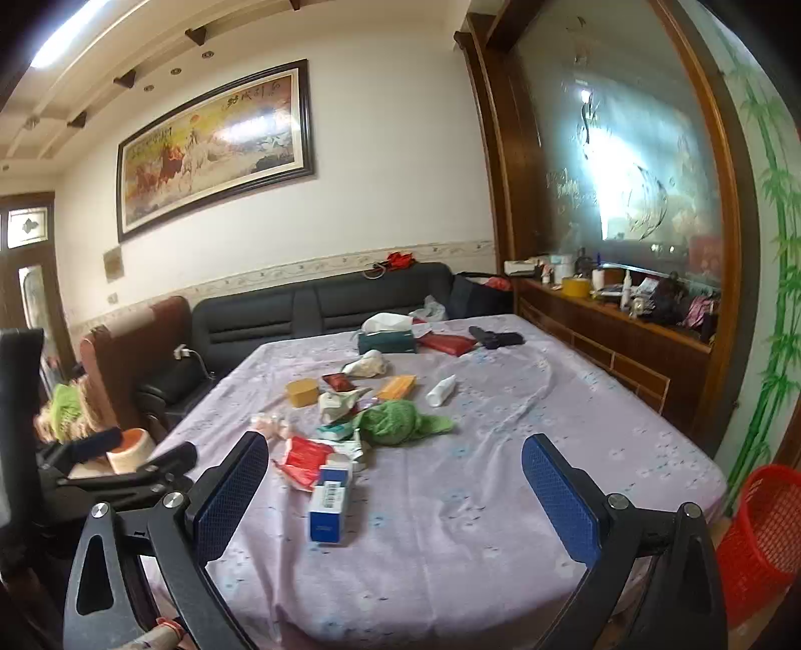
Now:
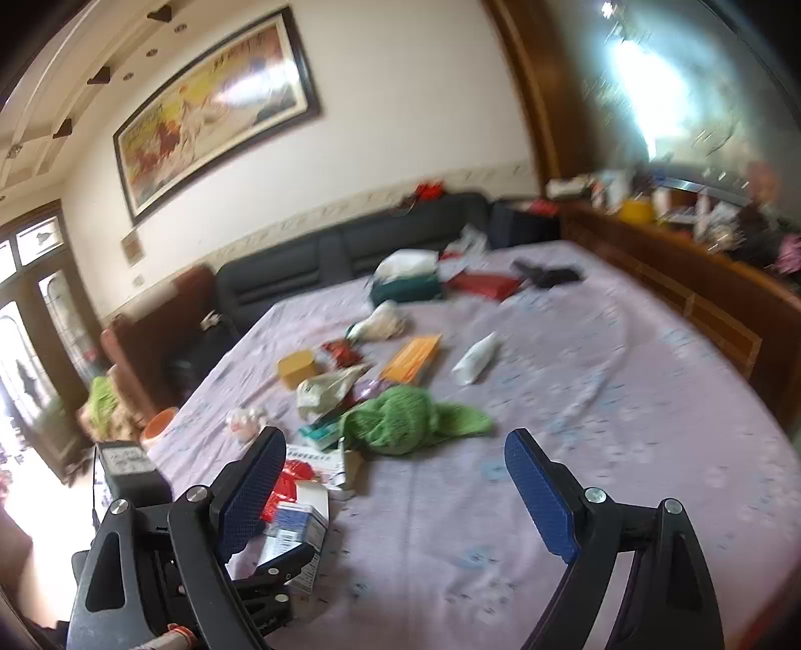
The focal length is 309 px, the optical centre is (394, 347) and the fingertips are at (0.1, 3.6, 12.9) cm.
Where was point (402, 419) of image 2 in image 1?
[399, 417]
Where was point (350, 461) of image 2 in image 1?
[362, 445]
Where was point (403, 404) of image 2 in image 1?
[399, 408]
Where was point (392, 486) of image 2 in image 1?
[391, 461]
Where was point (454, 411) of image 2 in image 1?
[430, 418]
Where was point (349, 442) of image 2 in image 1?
[361, 433]
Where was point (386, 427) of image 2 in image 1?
[389, 420]
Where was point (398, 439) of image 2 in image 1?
[397, 428]
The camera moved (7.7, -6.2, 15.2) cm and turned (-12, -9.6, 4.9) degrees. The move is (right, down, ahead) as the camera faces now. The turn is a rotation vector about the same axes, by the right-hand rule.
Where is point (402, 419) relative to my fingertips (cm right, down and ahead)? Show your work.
Match in image 1: (399, 417)
Lens distortion: small
With the camera's turn undone = (399, 417) rotated by (12, 9.6, -4.9) degrees = (454, 349)
Shift in y = 349 − 419 = -70 px
Pixels from centre = 349 − 347 = 2 px
Depth = (focal length × move down − pixels from centre × move ahead) ÷ shift = (309 × (-6.2) − 2 × 15.2) ÷ (-70) = (-1915.8 − 30.4) ÷ (-70) = -1946.2 ÷ (-70) = 27.8 cm
Right of the camera ≈ 0.7 cm
Down from the camera ≈ 6.7 cm
Offset = (right, down, depth) − fingertips = (0.7, 6.7, 27.8) − (0.1, 3.6, 12.9) = (0.6, 3.1, 14.9) cm
Between the fingers? no
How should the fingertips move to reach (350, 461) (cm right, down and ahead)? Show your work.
Match in image 1: (362, 445)
Lens distortion: small
With the camera's turn undone = (362, 445) rotated by (12, 9.6, -4.9) degrees = (420, 377)
Shift in y = 377 − 461 = -84 px
Pixels from centre = 377 − 347 = 30 px
Depth = (focal length × move down − pixels from centre × move ahead) ÷ shift = (309 × (-6.2) − 30 × 15.2) ÷ (-84) = (-1915.8 − 456) ÷ (-84) = -2371.8 ÷ (-84) = 28.2 cm
Right of the camera ≈ -4.3 cm
Down from the camera ≈ 11.1 cm
Offset = (right, down, depth) − fingertips = (-4.3, 11.1, 28.2) − (0.1, 3.6, 12.9) = (-4.4, 7.5, 15.3) cm
Between the fingers? no
